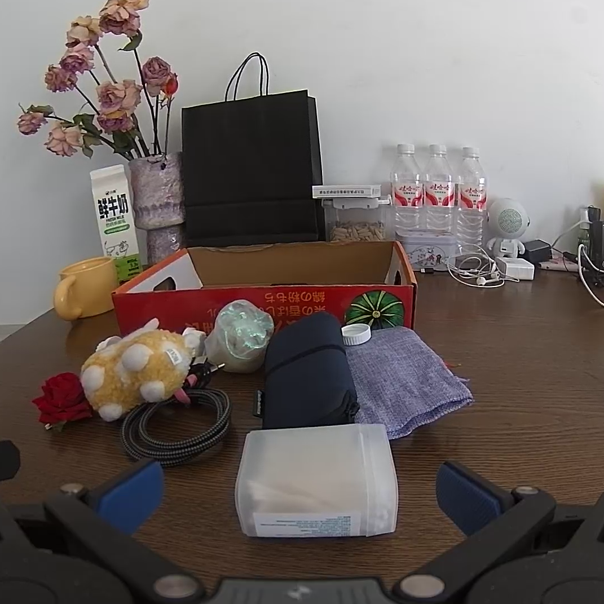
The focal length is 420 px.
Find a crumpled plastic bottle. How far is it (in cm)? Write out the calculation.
Pixel: (241, 340)
Edges: (225, 371), (254, 305)
Apparent size = √((254 − 225)² + (371 − 305)²) = 72 px
Physical size ≈ 6.7 cm
Depth = focal length × physical size / apparent size = 420 × 6.7 / 72 = 39.1 cm
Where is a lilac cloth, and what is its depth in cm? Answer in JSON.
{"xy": [408, 380], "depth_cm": 31.0}
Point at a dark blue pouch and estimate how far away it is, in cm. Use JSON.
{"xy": [306, 380], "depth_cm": 30.4}
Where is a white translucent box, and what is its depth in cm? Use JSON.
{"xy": [317, 484], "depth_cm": 20.9}
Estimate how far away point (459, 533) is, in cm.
21.6
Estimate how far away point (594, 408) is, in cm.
30.6
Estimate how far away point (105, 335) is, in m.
0.527
